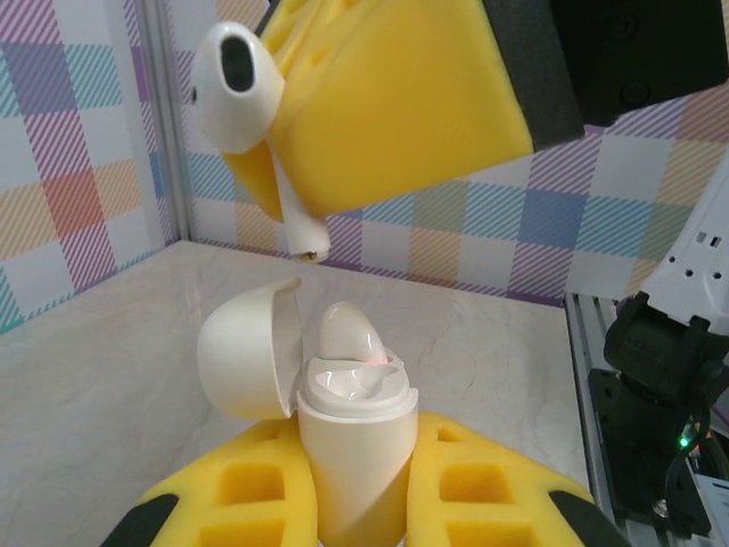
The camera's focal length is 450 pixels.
For this image, determine the depth of the spot at pixel (18, 218). I need it in inches.
Answer: 24.0 in
depth from camera for the spot at pixel (483, 291)
I need it in inches.
Answer: 30.6 in
How far is the spot at pixel (18, 218) from the spot at pixel (407, 481), in inches?
Answer: 28.6 in
What's the range from the camera to the spot at pixel (427, 393), in inches?
Answer: 19.7 in
What is the depth value of the spot at pixel (619, 189), in inches?
Answer: 25.4 in
I want the one farther from the camera, the spot at pixel (387, 171) or the spot at pixel (127, 211).
Answer: the spot at pixel (127, 211)
Distance of the spot at pixel (407, 481) from the lens, in inches?
Answer: 2.8 in
